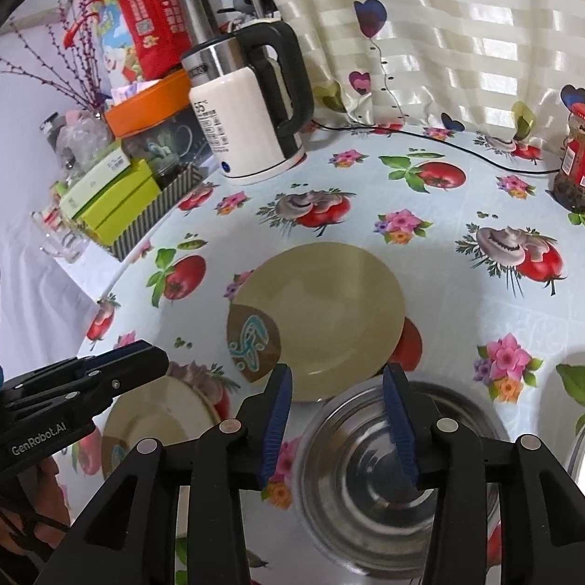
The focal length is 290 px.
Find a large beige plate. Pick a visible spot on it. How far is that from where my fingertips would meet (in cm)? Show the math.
Where the fingertips would meet: at (337, 375), depth: about 12.9 cm
Large beige plate: at (330, 307), depth: about 24.5 cm
Forward = object depth - fingertip depth = 24.5 - 12.9 = 11.6 cm
Right of the fingertips: about -0.4 cm
Down from the fingertips: about -2.8 cm
Total distance = sqrt(forward^2 + right^2 + down^2) = sqrt(11.6^2 + (-0.4)^2 + (-2.8)^2) = 11.9 cm
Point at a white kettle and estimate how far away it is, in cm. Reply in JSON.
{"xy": [251, 116], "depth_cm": 32.0}
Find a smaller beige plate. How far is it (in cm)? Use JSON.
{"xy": [159, 423], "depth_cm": 20.8}
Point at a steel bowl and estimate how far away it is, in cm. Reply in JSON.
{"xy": [381, 483], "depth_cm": 16.1}
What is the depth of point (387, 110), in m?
0.41
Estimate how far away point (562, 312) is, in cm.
19.8
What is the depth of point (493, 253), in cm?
24.8
